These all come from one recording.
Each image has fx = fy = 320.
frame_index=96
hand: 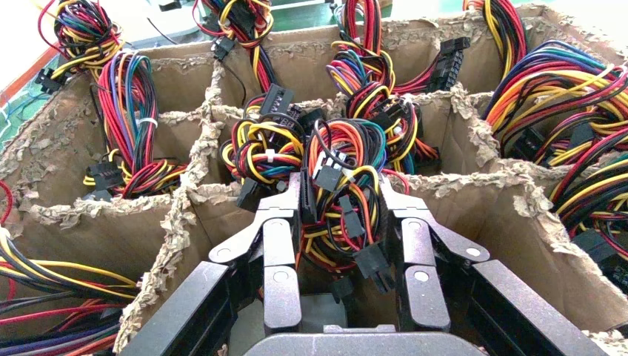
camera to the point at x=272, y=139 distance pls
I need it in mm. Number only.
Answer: 182
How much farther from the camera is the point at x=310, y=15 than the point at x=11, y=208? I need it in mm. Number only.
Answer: 2380
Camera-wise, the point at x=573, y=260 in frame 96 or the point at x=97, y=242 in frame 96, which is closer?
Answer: point at x=573, y=260 in frame 96
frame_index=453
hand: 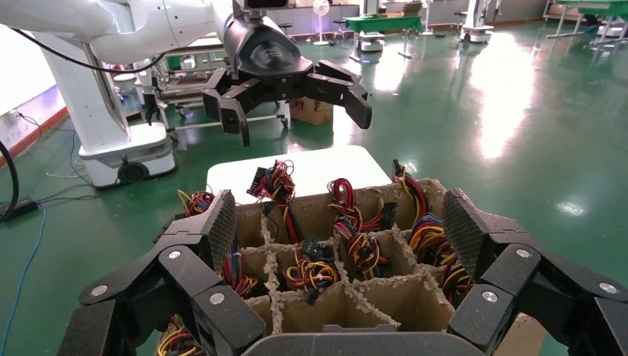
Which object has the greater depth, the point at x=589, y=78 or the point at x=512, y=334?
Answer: point at x=589, y=78
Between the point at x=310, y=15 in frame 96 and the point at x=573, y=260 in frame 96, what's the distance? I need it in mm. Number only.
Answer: 2786
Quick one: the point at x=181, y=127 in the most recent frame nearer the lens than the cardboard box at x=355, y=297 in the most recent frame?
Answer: No
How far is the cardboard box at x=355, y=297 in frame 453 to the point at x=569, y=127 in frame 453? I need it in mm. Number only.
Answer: 3489
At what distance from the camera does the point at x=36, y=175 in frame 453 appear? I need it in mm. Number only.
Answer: 2498
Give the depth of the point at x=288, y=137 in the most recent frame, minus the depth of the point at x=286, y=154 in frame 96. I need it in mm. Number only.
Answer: 2716
